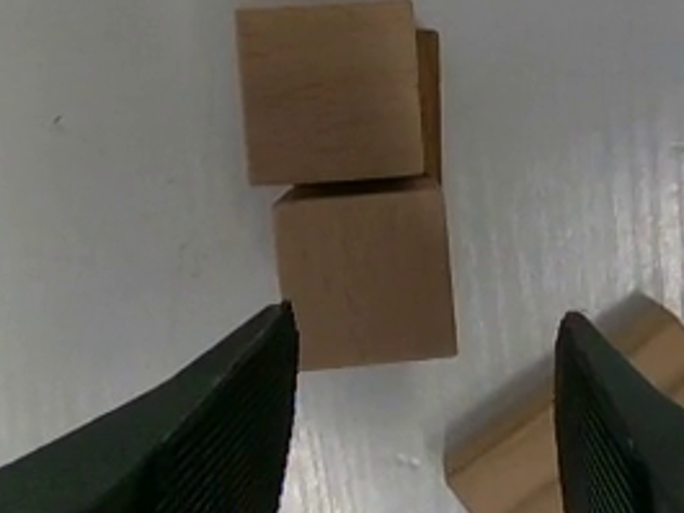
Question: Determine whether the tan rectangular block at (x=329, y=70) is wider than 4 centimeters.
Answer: no

